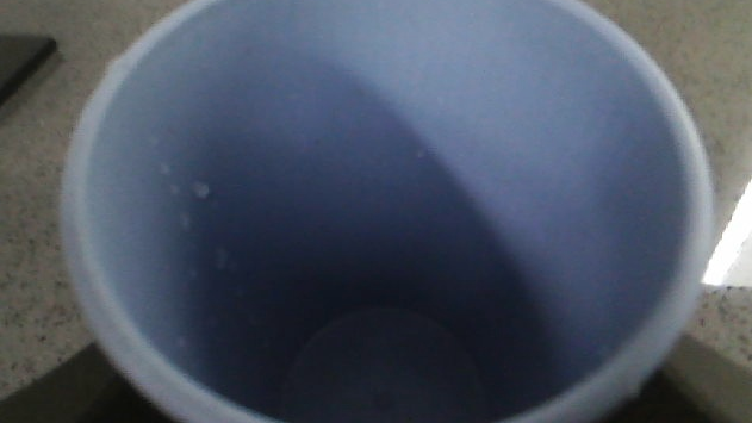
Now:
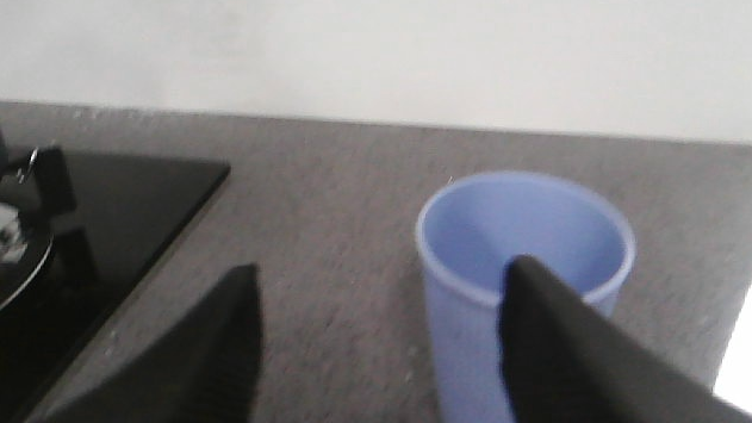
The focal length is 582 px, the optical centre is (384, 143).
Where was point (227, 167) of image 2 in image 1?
[48, 42]
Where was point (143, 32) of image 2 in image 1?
out of view
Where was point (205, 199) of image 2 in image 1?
[11, 91]
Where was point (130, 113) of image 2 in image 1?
out of view
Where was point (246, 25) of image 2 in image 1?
out of view
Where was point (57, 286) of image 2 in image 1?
out of view
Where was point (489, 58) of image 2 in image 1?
out of view
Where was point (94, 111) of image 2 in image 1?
out of view
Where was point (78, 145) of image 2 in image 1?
out of view
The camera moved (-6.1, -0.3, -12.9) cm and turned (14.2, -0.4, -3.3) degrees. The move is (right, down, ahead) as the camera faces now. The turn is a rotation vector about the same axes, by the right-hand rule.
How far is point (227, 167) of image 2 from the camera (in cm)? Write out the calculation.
In image 1: (48, 42)
Lens distortion: small
Without the rotation = (48, 42) rotated by (-14.2, 0.4, 3.3) degrees = (61, 169)
Shift in x = 61 - 227 = -166 px
Pixels from centre = 61 - 384 = -323 px
Depth = (focal length * move right - pixels from centre * move ahead) / shift = (582 * (-6.1) - (-323) * (-12.9)) / (-166) = (-3550.2 - 4166.7) / (-166) = -7716.9 / (-166) = 46.5 cm
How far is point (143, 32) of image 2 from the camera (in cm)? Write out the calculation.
In image 1: out of view, so can't triangulate
Depth ≈ 54.8 cm
